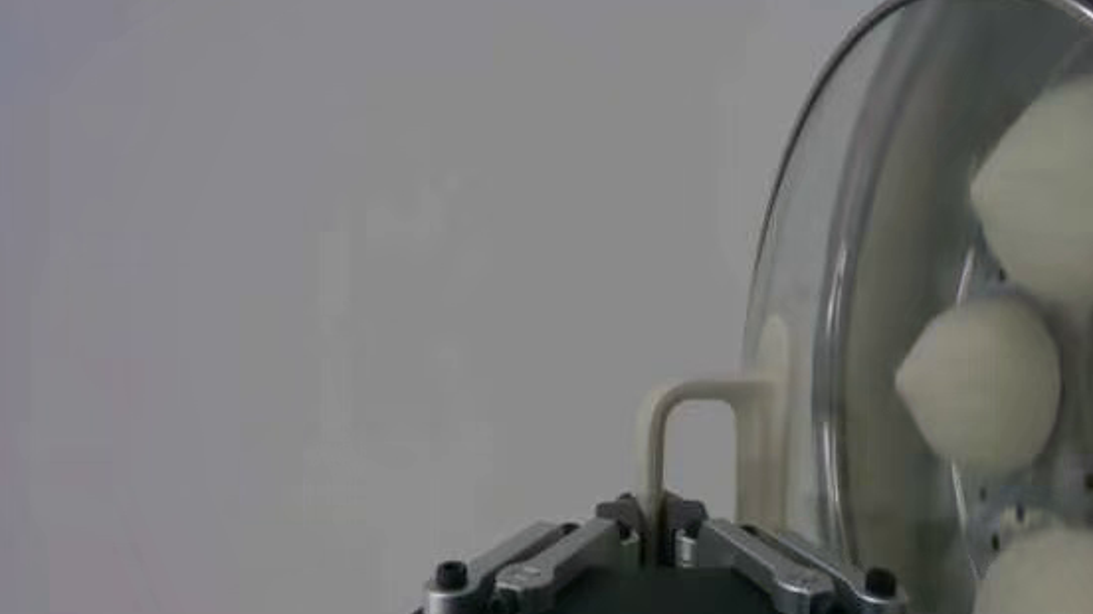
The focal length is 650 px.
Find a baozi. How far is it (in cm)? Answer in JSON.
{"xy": [983, 379], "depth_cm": 24.5}
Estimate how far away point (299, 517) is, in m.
0.532
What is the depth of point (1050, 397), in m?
0.245
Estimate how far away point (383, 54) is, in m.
0.519
